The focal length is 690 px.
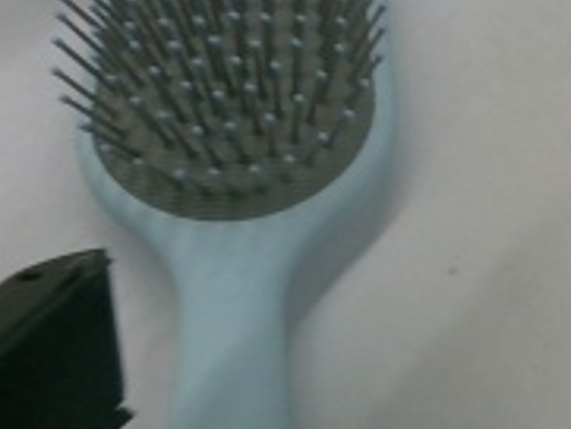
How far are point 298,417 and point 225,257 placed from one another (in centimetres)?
3.7

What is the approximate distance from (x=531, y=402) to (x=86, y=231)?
10.8 centimetres

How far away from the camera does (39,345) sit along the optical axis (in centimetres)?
7.7

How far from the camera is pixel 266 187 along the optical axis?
142mm

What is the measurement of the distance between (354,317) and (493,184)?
4.9 centimetres

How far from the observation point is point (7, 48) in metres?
0.196

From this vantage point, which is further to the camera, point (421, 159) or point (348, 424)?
point (421, 159)

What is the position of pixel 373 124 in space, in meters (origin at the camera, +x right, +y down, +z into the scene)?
(0.020, -0.020, 0.151)

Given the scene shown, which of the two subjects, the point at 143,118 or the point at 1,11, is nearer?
the point at 143,118

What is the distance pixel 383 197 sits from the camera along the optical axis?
0.165m

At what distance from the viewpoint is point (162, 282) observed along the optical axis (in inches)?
6.29

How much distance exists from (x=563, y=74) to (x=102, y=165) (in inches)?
4.72

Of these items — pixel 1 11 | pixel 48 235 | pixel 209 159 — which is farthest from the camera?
pixel 1 11

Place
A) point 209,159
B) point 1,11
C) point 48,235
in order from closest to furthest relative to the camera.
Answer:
point 209,159 → point 48,235 → point 1,11

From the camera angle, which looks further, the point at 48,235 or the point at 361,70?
the point at 48,235

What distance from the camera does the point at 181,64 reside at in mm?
146

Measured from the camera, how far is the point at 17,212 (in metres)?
0.172

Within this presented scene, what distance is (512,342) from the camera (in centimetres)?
14.5

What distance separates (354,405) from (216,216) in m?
0.049

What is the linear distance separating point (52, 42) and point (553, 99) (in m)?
0.136

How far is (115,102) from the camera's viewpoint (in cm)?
14.8

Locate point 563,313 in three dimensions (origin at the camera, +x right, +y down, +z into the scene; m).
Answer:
(0.063, 0.022, 0.147)

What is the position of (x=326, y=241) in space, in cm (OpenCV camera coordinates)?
(1.0, 0.6, 16.1)
